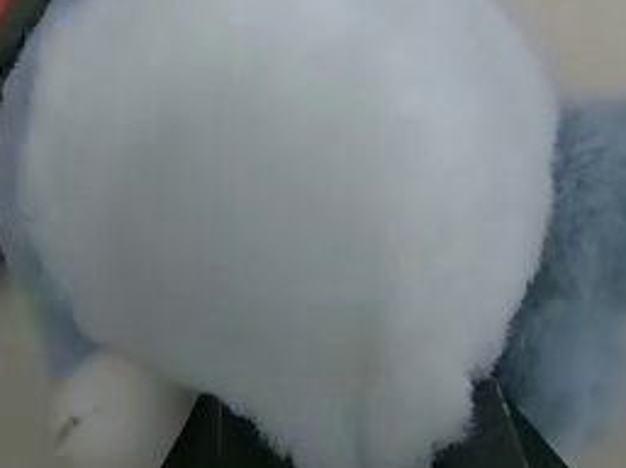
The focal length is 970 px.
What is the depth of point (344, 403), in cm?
6.7
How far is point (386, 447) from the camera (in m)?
0.067
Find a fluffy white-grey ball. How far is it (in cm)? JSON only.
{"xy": [291, 198], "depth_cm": 6.7}
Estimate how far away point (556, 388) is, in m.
0.087
